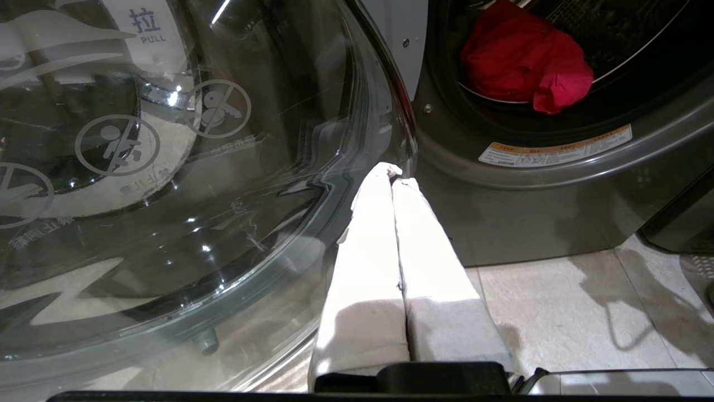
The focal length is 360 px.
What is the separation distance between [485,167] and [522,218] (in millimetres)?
155

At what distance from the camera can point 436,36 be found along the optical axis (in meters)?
0.403

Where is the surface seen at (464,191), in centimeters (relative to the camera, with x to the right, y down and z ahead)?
(17.4, -1.9, 58.2)

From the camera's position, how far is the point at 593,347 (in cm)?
70.6

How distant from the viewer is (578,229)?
2.350 feet

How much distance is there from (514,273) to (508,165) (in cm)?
32.4

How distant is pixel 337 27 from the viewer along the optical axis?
0.913 feet

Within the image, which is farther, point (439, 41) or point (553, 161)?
point (553, 161)

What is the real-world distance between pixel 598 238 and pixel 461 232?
33.0 cm

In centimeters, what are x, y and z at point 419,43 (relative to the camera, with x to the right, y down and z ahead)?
(5.7, -14.5, 33.0)

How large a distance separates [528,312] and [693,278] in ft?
1.263

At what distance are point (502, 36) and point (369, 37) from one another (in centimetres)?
44.1

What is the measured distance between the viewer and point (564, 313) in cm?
74.6

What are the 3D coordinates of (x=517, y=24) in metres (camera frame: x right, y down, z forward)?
(0.281, -0.311, 0.630)

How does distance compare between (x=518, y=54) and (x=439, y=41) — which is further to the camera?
(x=518, y=54)

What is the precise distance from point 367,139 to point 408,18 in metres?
0.109

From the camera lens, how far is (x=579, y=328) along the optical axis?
729 millimetres

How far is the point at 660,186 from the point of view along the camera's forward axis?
0.633 m

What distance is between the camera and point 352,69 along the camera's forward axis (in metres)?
0.306

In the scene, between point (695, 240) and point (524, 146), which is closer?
point (524, 146)

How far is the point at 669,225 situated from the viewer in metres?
0.768
